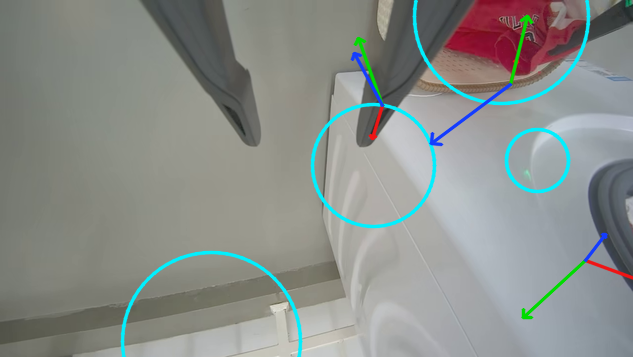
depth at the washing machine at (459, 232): 201 millimeters.
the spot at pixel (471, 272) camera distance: 179 millimeters.
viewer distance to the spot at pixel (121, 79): 397 millimeters.
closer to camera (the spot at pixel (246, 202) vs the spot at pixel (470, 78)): The spot at pixel (470, 78).
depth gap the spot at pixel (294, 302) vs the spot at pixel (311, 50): 598 millimeters.
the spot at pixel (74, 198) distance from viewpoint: 525 millimeters.
